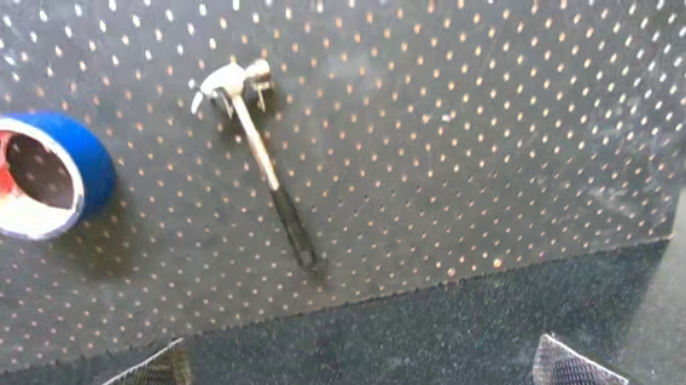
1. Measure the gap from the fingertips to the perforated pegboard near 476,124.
30.8 cm
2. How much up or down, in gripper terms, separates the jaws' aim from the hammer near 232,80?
up: 2.2 cm
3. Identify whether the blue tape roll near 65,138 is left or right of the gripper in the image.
left
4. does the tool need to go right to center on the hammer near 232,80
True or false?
false
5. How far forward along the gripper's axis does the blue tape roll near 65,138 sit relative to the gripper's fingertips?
21.6 cm
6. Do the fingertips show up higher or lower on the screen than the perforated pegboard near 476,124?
lower
